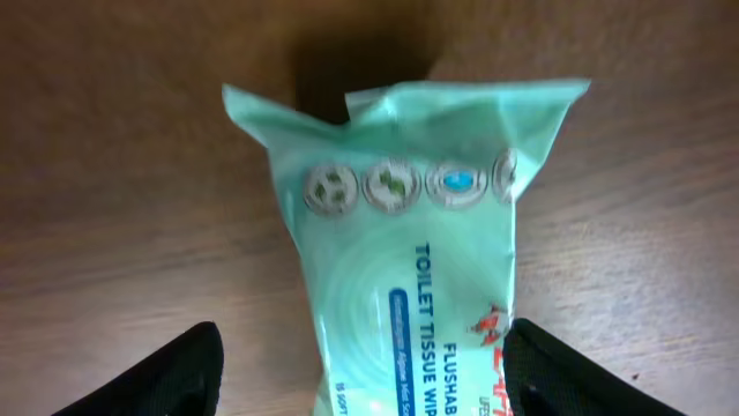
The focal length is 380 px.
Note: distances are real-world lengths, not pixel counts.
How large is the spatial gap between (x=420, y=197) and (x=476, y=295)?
0.096ft

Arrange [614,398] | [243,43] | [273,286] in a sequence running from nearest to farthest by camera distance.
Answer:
[614,398], [243,43], [273,286]

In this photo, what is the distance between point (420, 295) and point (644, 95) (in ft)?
0.337

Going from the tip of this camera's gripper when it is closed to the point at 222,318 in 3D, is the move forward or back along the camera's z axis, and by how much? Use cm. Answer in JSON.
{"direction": "forward", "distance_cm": 4.0}

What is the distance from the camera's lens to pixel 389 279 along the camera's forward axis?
95mm

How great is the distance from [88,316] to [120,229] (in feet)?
0.118

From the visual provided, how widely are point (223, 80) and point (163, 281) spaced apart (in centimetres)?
7.2

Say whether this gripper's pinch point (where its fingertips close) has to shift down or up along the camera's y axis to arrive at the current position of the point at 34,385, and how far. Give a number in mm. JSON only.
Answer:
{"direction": "down", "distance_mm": 31}

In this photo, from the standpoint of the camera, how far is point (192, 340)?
0.081 m

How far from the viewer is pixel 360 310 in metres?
0.097

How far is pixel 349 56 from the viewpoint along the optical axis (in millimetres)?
115

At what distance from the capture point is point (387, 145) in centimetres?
9.1

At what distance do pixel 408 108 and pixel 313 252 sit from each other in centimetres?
4.3

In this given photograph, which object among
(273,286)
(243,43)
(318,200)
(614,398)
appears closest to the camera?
(614,398)

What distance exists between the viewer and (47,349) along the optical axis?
5.28 inches

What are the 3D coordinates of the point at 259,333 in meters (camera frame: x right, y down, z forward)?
(-0.041, 0.046, 0.137)

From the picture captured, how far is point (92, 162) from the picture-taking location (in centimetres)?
11.9

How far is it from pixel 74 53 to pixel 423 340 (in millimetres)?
131

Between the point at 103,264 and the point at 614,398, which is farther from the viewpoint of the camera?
the point at 103,264

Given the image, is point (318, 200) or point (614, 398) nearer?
point (614, 398)

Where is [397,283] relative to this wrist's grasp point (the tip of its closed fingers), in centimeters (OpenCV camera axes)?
(0.8, -1.5, 0.0)

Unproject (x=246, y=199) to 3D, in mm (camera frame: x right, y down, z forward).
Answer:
(-41, -3, 125)

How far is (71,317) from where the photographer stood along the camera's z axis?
0.431 feet

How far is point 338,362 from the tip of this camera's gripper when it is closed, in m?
0.013

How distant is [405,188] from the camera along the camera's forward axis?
0.091 metres

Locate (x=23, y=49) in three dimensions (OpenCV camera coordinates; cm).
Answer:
(-10.2, -4.7, 10.9)

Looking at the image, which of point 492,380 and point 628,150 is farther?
point 628,150
